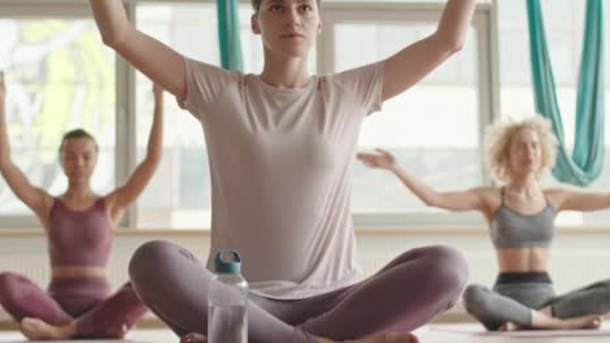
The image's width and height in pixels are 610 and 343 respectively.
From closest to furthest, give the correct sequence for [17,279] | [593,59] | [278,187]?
[278,187], [17,279], [593,59]

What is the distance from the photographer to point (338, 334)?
204cm

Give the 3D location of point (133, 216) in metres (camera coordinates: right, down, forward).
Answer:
(-1.07, 0.28, 6.19)

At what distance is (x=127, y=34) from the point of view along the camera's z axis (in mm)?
2115

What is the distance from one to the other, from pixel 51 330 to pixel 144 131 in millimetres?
2519

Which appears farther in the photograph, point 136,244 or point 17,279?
point 136,244

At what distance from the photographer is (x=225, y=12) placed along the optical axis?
5787 mm

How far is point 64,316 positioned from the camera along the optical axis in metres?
4.04

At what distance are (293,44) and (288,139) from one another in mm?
215

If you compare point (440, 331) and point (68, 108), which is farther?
point (68, 108)

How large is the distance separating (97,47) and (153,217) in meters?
1.14

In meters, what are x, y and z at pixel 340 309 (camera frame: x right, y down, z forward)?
(0.07, 0.28, 2.02)

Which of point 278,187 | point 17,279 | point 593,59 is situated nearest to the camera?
point 278,187

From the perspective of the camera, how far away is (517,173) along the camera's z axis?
4611 millimetres

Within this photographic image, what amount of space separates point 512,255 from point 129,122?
278 cm

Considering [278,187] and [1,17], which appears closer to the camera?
[278,187]

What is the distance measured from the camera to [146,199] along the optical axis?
6248mm

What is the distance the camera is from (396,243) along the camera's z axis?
6294 millimetres

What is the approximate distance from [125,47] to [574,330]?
2.76 metres

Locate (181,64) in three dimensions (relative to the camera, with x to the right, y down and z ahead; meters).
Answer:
(-0.28, -0.24, 2.21)

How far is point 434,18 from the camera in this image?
6.60 m

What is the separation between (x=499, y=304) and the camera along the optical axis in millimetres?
4245

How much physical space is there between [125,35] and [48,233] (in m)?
2.35
